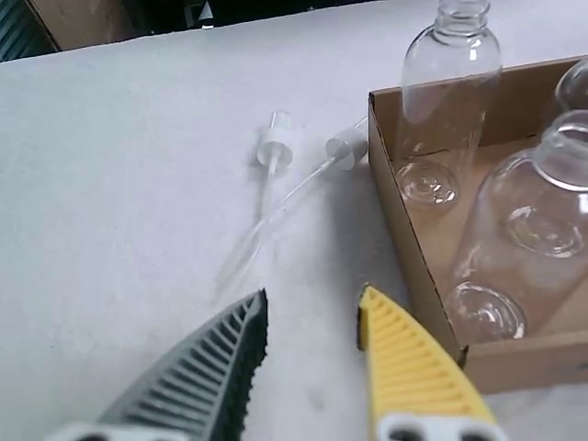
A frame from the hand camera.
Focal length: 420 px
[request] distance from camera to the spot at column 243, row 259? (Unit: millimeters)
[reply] 224 mm.
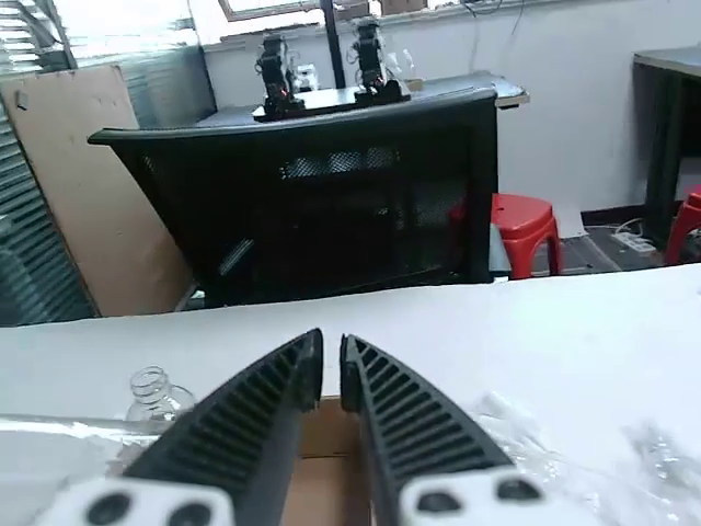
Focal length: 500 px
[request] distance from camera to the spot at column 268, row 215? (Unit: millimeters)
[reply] 688 mm.
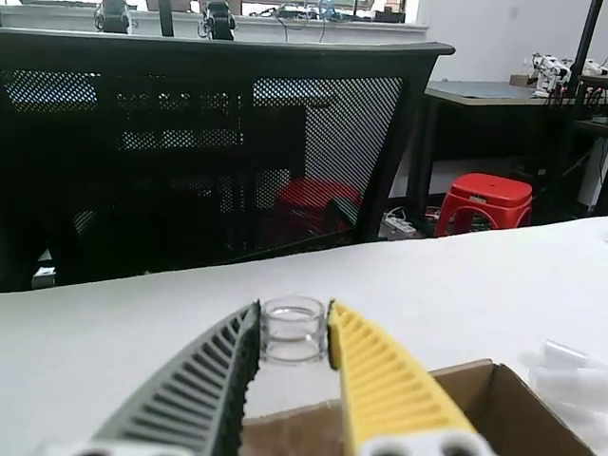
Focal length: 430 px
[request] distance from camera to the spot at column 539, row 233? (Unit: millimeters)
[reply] 420 mm.
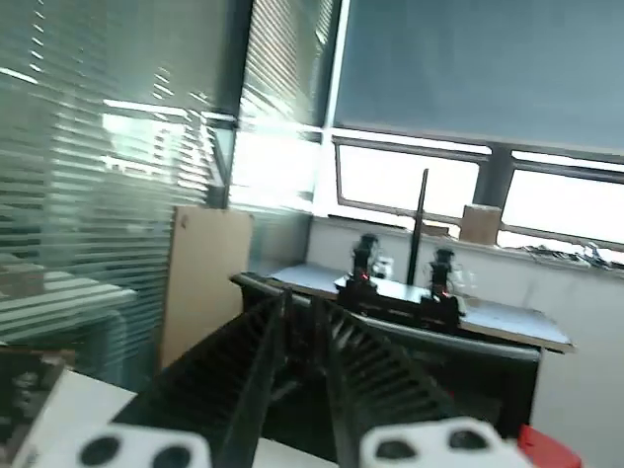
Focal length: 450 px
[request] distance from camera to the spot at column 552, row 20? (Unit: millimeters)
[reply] 1874 mm.
